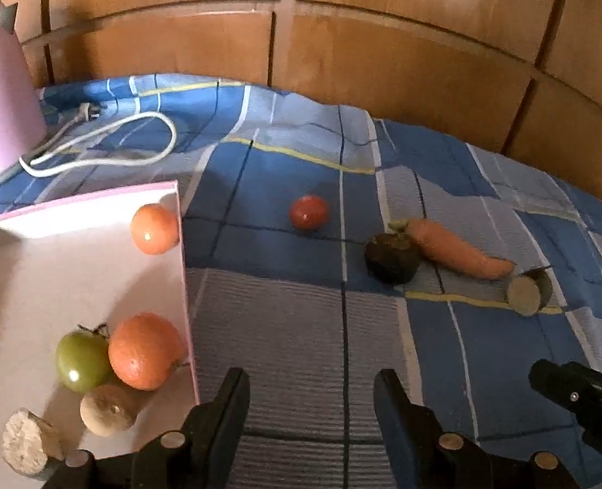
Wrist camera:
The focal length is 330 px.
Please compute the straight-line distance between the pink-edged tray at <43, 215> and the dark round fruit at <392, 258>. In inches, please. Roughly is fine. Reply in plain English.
Straight-line distance, the pink-edged tray at <43, 215> to the dark round fruit at <392, 258>: 11 in.
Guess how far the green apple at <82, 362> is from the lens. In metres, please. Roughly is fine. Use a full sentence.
The green apple at <82, 362> lies at roughly 0.13 m from the camera.
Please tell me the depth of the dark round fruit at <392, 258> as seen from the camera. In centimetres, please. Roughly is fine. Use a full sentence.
Looking through the camera, the dark round fruit at <392, 258> is about 22 cm away.
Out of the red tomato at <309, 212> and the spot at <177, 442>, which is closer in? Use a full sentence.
Weighing the red tomato at <309, 212> against the spot at <177, 442> for camera distance, the nearer is the spot at <177, 442>.
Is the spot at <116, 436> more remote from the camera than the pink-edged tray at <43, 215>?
No
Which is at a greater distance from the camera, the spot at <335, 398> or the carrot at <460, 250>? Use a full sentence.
Comparing the carrot at <460, 250> and the spot at <335, 398>, the more distant object is the carrot at <460, 250>.
